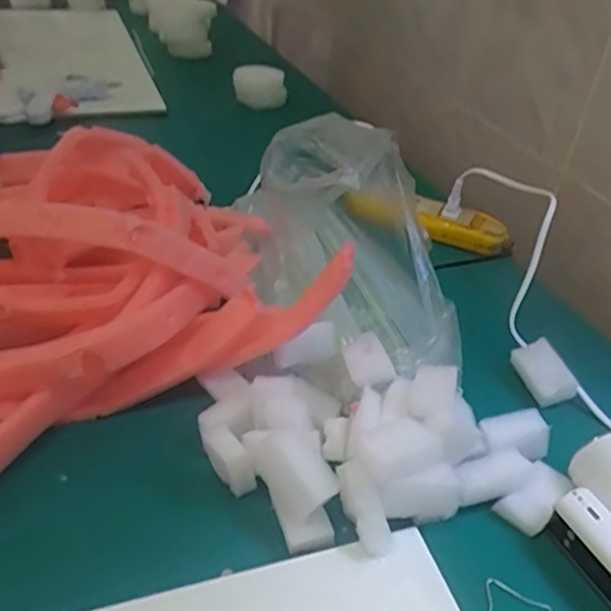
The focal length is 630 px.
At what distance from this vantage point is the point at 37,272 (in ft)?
1.669

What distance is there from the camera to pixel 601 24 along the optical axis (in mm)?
691

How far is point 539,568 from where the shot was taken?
391mm

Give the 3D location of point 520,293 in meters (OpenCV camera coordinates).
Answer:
(0.190, -0.011, 0.555)

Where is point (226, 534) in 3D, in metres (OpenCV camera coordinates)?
(-0.058, 0.169, 0.466)

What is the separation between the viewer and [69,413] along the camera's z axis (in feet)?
1.470

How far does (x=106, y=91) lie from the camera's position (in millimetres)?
910

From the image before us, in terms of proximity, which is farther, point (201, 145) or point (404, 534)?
point (201, 145)

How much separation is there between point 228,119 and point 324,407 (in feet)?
2.124

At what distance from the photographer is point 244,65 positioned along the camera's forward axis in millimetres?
951

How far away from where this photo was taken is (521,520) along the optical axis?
16.14 inches

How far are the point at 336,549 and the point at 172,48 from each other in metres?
1.017

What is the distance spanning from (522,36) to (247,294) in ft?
2.016

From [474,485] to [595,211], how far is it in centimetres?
47.9

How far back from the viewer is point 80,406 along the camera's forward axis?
1.476 ft

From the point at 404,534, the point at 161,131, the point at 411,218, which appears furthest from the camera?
the point at 161,131

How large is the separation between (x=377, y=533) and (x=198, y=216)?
12.00 inches

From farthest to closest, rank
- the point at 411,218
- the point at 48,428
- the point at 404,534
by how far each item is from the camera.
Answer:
the point at 411,218
the point at 48,428
the point at 404,534

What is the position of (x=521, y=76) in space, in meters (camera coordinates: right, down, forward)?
(0.290, -0.306, 0.842)

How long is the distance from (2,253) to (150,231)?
18.4cm

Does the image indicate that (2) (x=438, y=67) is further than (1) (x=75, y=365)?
Yes

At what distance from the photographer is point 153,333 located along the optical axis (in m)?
0.446

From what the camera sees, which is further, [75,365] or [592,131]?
[592,131]
